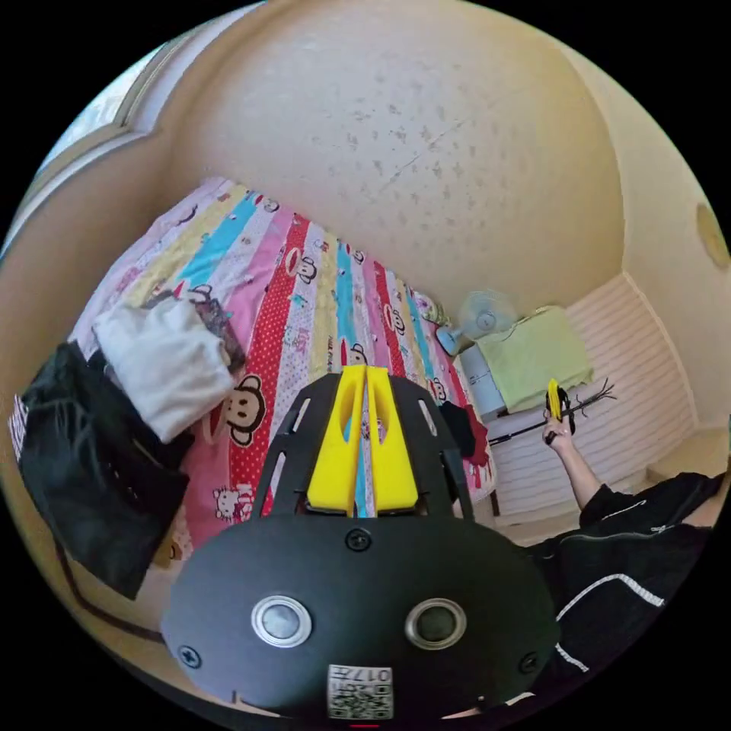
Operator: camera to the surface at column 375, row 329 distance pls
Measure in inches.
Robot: 48.8 inches
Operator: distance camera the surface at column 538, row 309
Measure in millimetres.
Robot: 2213 millimetres
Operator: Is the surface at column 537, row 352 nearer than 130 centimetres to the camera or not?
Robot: no
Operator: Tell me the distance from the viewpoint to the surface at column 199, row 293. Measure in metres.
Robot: 0.595 metres
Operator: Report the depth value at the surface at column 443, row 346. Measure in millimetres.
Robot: 1783 millimetres
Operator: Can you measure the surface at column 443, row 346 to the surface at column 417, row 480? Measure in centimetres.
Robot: 185.0 centimetres
